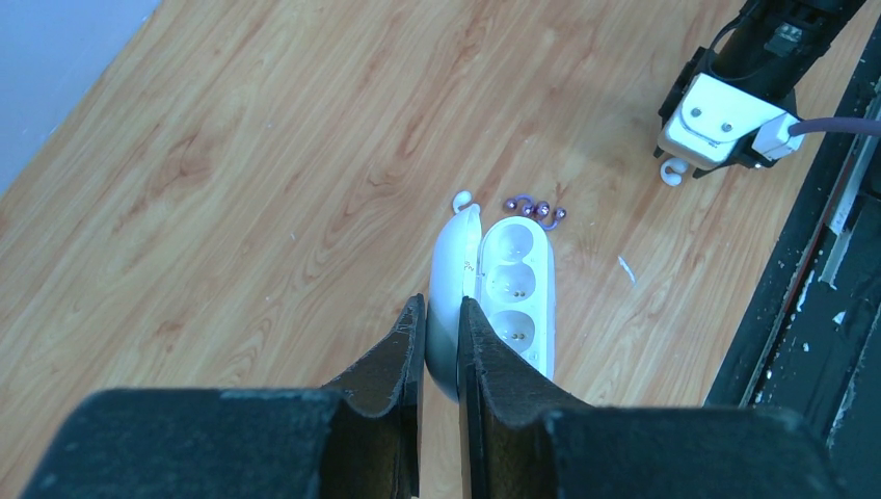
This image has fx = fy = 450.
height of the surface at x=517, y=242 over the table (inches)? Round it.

11

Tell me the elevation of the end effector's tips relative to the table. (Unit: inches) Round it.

11

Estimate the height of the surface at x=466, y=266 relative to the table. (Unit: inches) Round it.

11

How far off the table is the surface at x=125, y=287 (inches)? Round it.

0

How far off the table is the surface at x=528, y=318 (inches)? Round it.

11

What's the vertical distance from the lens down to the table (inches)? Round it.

17

